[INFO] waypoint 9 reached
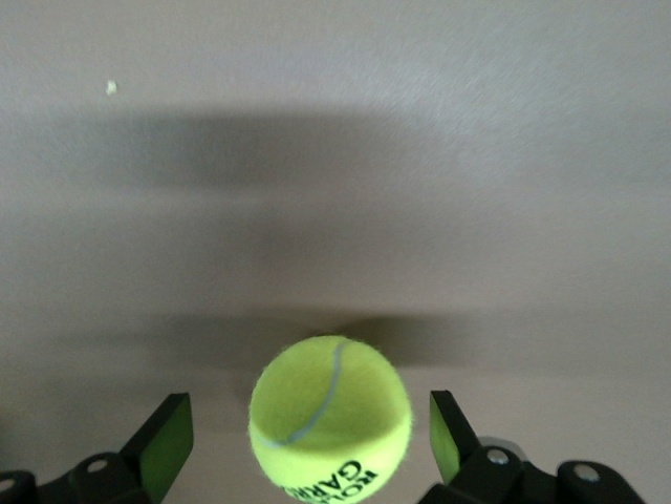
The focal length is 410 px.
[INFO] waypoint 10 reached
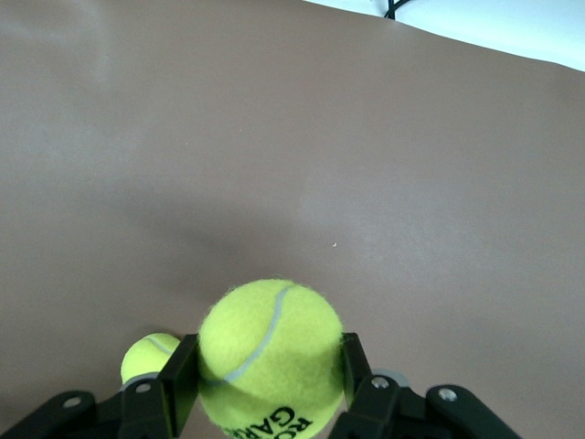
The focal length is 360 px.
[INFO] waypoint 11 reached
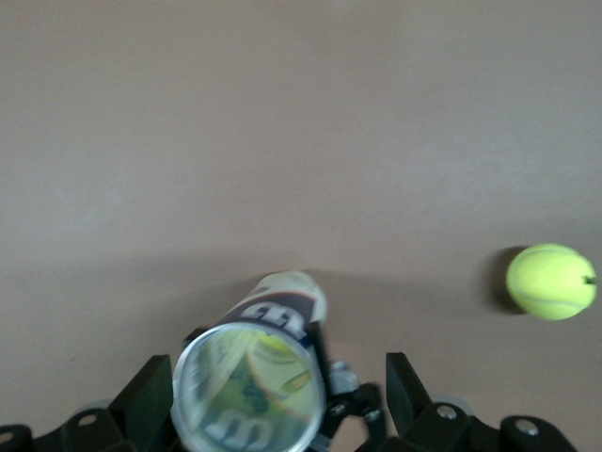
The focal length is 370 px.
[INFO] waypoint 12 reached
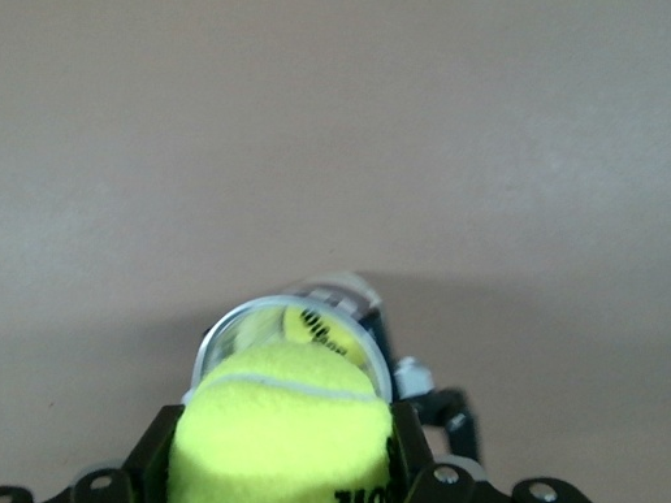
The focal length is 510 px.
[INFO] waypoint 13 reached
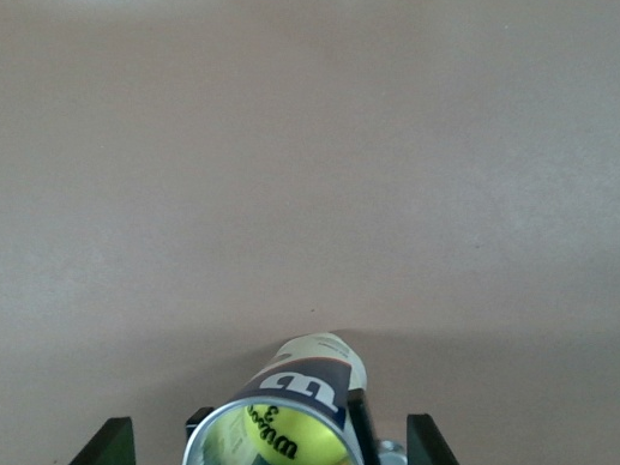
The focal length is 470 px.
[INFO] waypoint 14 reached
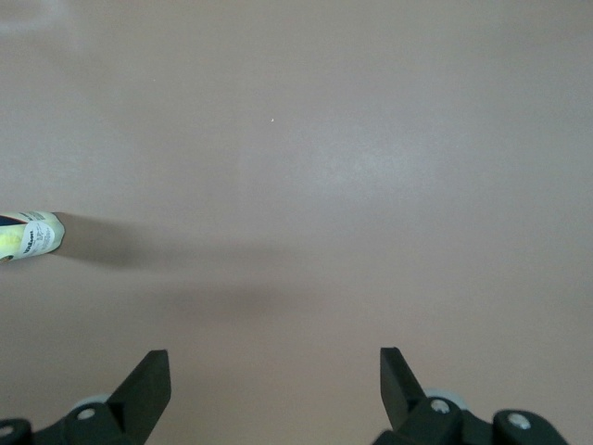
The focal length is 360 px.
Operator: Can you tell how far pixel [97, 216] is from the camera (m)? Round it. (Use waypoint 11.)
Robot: The depth is 0.40 metres.
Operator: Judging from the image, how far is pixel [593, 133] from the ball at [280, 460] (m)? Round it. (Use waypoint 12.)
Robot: The distance is about 0.36 metres.
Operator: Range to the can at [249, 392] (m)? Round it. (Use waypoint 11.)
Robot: The camera is 0.20 metres from the can at [249, 392].
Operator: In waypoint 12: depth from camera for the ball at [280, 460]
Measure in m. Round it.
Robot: About 0.12 metres.
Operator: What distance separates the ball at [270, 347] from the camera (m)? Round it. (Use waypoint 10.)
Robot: Around 0.13 metres.
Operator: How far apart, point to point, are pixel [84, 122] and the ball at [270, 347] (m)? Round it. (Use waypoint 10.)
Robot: 0.42 metres or so.
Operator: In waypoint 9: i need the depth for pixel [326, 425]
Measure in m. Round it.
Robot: 0.15 metres.
